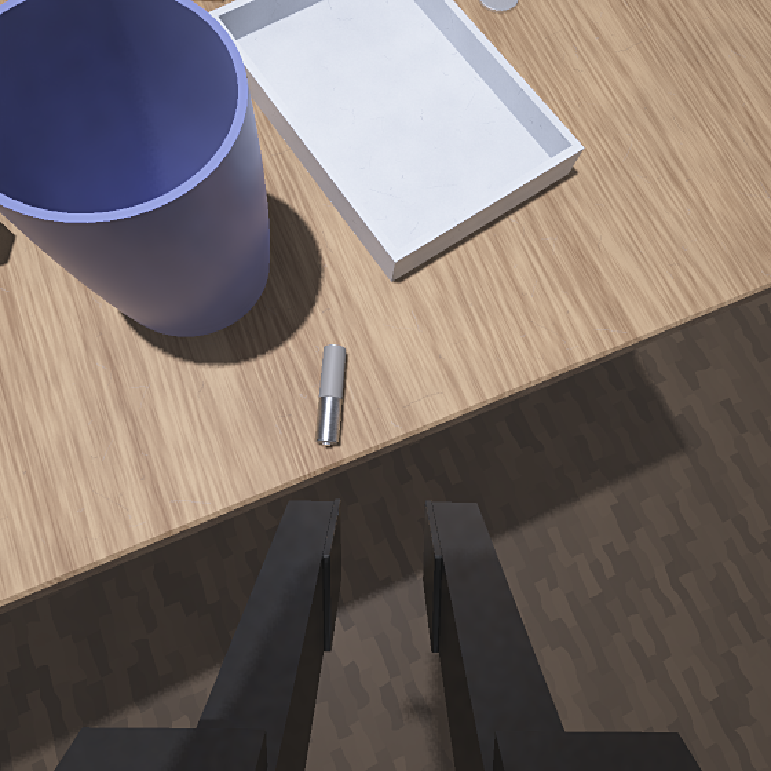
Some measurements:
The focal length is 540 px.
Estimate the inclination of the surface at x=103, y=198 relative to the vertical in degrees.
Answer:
about 6 degrees
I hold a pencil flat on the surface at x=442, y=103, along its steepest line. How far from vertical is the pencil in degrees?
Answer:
about 90 degrees
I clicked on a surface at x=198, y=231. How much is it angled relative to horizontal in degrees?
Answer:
about 89 degrees
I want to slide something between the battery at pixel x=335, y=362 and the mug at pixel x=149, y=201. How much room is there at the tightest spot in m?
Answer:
about 0.04 m
